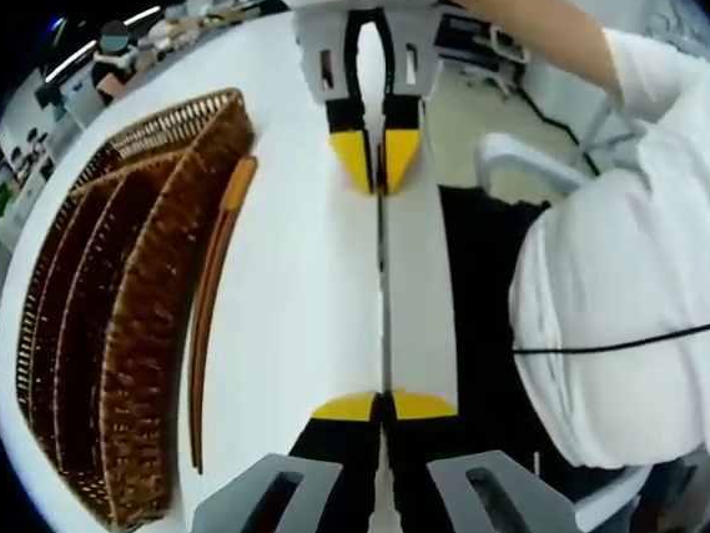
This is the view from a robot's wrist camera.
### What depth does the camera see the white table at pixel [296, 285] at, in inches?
About 5.8 inches.

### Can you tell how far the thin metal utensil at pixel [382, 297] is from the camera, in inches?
About 5.6 inches.

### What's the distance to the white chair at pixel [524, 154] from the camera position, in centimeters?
About 32.5 centimeters.

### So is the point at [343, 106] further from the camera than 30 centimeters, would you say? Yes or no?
No.

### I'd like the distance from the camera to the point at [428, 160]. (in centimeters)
About 19.6 centimeters.

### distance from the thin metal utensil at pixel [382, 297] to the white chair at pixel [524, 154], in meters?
About 0.366 meters.

